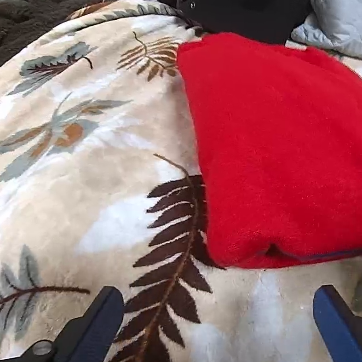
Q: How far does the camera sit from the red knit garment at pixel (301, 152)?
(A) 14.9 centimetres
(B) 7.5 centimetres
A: A
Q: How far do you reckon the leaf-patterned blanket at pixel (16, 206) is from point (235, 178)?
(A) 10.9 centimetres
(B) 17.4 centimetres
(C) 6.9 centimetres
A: B
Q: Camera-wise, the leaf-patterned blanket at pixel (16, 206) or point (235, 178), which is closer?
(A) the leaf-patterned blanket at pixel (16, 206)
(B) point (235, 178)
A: B
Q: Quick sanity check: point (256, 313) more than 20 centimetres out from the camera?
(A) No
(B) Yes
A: A
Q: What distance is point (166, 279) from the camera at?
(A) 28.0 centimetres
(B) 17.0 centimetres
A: B
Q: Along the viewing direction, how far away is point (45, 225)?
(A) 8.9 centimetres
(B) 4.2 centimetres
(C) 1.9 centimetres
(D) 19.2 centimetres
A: D
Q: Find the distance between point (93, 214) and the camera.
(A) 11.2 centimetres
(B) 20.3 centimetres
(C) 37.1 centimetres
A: B
